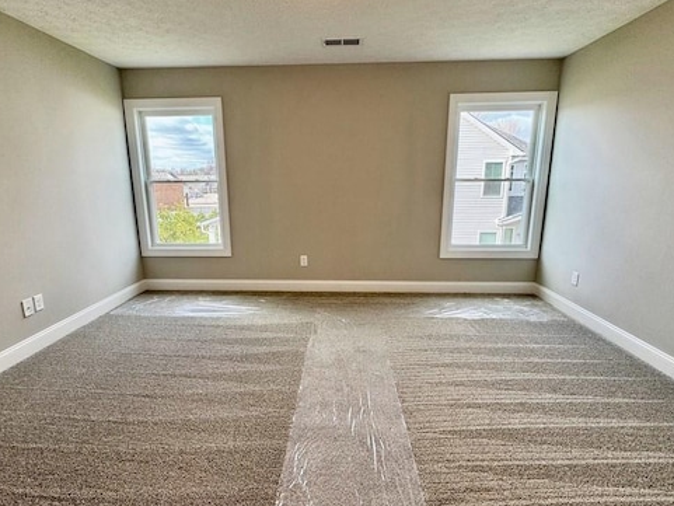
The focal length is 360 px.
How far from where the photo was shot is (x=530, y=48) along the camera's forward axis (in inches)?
125

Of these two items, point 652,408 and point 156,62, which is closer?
point 652,408

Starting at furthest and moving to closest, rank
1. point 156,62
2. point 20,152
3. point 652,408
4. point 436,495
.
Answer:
1. point 156,62
2. point 20,152
3. point 652,408
4. point 436,495

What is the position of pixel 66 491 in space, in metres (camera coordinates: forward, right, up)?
(1.39, -1.10, -0.96)

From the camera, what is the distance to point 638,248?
2.60 meters

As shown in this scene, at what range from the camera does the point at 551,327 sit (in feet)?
10.1

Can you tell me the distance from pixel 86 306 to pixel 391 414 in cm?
282

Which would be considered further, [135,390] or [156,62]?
[156,62]

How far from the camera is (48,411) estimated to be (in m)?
1.90

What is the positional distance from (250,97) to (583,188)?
10.5 feet

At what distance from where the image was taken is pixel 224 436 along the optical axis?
173 centimetres

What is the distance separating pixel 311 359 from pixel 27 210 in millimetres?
2315

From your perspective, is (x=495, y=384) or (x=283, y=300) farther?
(x=283, y=300)

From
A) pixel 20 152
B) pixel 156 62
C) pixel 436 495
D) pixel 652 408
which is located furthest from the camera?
pixel 156 62

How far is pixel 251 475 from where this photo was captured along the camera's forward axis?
149 cm

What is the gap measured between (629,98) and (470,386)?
2.36 meters

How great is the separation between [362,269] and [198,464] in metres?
2.66

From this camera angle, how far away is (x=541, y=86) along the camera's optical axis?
3.55 meters

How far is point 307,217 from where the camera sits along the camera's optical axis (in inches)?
151

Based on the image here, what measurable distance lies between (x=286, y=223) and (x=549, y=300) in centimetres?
278

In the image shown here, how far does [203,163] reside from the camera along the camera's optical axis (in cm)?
379

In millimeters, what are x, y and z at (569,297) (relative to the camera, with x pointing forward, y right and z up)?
(3360, 2115, -414)

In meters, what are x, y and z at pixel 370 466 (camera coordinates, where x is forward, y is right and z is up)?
(1.57, 0.14, -0.94)
